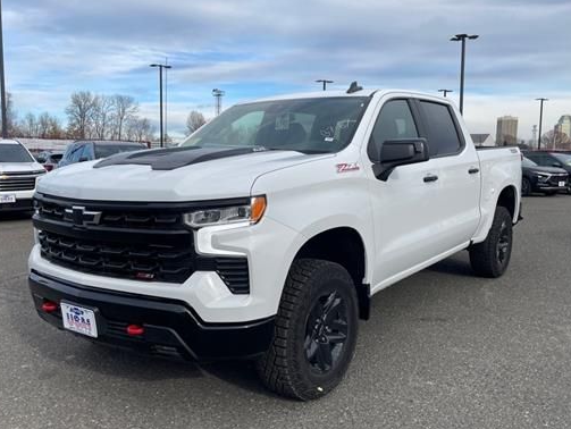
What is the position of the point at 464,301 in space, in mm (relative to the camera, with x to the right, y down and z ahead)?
(1694, 820, 5462)

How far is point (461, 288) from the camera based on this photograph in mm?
5924

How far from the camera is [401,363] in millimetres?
3947

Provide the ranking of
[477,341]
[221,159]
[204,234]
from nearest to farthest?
[204,234] → [221,159] → [477,341]

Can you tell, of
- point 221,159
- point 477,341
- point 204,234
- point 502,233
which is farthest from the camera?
point 502,233

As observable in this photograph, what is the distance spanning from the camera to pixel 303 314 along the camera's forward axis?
123 inches

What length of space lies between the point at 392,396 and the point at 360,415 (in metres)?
0.32

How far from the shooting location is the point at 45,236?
11.7 ft

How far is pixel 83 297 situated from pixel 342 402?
158cm

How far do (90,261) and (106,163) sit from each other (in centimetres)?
71

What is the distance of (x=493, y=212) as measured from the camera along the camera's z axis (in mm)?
5849

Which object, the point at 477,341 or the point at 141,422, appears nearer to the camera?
the point at 141,422

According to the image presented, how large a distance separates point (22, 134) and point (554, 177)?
68871 mm

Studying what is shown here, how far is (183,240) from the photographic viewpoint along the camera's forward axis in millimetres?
2813

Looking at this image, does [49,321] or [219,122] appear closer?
[49,321]

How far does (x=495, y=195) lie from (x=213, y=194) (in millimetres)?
3892

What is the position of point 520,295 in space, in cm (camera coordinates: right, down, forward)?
(231, 80, 569)

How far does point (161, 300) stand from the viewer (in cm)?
284

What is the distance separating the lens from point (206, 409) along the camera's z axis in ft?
10.9

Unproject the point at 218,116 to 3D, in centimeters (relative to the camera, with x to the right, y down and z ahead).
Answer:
(-58, -86, 513)

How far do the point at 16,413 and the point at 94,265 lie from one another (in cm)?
103

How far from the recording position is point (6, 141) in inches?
520

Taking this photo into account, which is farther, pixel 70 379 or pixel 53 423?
pixel 70 379
